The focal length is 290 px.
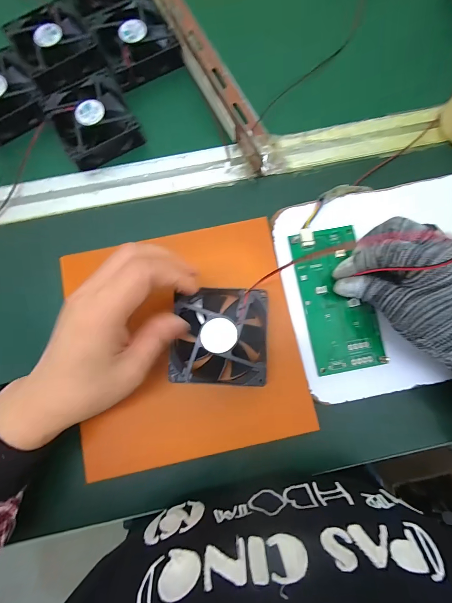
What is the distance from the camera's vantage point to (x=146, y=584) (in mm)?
178

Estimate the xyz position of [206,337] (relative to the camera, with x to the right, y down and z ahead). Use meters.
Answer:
(-0.016, 0.030, 0.241)

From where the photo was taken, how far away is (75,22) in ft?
1.122

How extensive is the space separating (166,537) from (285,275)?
225mm

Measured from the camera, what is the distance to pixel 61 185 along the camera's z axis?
31.1 cm

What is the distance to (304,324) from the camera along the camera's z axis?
10.83 inches

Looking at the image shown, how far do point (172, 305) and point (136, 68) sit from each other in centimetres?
27.5

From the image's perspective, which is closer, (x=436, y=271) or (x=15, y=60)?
(x=436, y=271)

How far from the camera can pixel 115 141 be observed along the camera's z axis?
0.314m

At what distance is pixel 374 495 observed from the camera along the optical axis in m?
0.217

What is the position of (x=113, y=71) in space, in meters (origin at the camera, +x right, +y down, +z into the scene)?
(-0.122, -0.248, 0.316)

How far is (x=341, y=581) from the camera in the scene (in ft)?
0.541

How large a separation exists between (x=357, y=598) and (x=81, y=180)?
15.77 inches

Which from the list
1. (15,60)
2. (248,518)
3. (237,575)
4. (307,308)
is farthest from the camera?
(15,60)

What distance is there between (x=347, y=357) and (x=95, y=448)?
0.232 meters

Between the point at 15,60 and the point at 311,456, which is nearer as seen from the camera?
the point at 311,456

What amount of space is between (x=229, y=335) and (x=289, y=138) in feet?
0.768

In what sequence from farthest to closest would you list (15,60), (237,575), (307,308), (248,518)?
(15,60), (307,308), (248,518), (237,575)

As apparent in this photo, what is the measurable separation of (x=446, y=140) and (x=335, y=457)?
0.359 meters

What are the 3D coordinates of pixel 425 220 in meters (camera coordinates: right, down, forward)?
(0.199, -0.080, 0.292)

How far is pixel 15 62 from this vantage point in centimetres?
31.8

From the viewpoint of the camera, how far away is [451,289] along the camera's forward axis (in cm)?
20.4

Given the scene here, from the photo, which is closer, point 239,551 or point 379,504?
point 239,551
